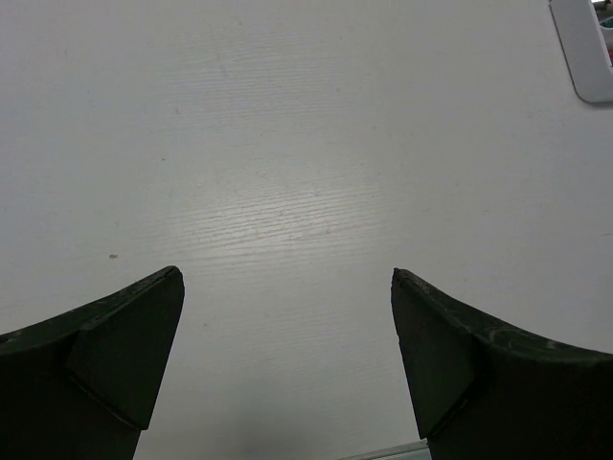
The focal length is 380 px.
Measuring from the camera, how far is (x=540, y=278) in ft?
1.230

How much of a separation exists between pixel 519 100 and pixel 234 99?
1.024ft

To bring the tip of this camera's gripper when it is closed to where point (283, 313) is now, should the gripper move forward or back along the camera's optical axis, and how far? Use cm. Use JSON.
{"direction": "forward", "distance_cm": 19.3}

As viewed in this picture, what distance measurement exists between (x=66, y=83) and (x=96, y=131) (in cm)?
5.9

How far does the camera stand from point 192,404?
321mm

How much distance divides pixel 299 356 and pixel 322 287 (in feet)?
0.211

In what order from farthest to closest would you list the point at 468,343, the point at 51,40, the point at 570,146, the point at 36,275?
1. the point at 570,146
2. the point at 51,40
3. the point at 36,275
4. the point at 468,343

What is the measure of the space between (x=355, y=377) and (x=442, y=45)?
0.364 meters

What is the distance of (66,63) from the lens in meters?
0.366

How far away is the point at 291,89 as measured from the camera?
0.386 meters

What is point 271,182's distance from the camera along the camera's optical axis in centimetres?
36.5

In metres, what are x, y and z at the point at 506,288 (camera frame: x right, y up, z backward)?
(0.205, -0.055, -0.369)

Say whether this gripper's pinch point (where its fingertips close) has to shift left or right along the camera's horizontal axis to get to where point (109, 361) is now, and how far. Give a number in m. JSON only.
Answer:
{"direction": "left", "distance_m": 0.042}

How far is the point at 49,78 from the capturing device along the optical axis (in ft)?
1.188

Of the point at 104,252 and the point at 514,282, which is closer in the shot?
the point at 104,252

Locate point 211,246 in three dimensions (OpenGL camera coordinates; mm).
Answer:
(-81, -12, -348)

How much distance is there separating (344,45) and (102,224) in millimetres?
306

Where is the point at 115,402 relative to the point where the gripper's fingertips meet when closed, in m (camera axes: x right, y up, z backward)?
(-0.042, -0.027, 0.054)

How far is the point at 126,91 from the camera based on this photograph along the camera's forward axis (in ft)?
1.205

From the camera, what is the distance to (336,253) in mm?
358

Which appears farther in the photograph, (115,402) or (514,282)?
(514,282)

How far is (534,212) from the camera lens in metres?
0.388

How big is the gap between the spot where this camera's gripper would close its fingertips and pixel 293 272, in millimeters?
202

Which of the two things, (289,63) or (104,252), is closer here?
(104,252)

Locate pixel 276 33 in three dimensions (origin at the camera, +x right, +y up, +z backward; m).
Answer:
(-0.024, 0.213, -0.396)

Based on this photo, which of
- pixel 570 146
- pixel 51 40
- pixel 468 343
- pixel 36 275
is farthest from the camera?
pixel 570 146

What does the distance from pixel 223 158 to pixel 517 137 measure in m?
0.314
